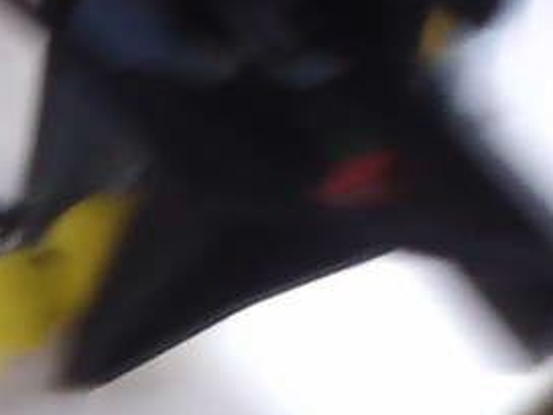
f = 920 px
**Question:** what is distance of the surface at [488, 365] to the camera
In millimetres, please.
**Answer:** 219 mm

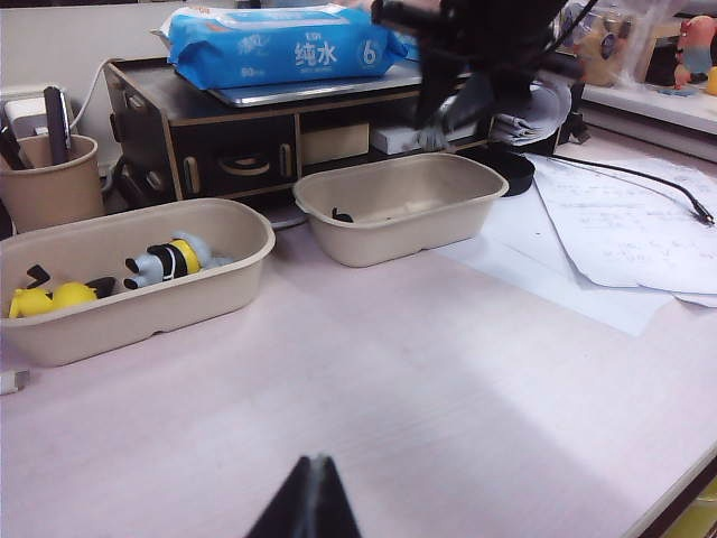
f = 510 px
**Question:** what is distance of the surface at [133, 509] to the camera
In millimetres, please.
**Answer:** 237 mm

